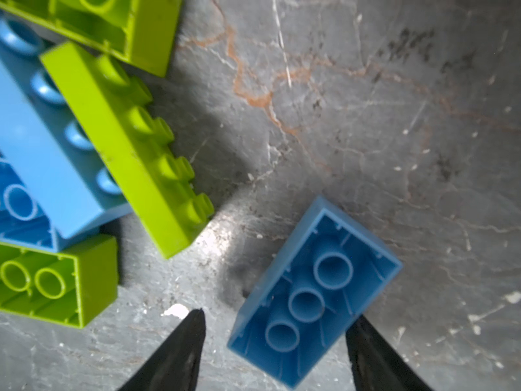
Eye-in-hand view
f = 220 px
Input: With x increasing toward the image's left edge, which of the blue brick located at 26,118 or the green lego located at 128,29 has the larger x?
Output: the blue brick
Input: Relative to the green lego located at 128,29, is a rightward gripper move in the camera view a move away from or toward it?
Output: away from
Input: A point one quarter of the way from the lime green studded plastic brick located at 106,96 toward the blue brick located at 26,118 lies on which side of the lime green studded plastic brick located at 106,96, left or right?
Output: left
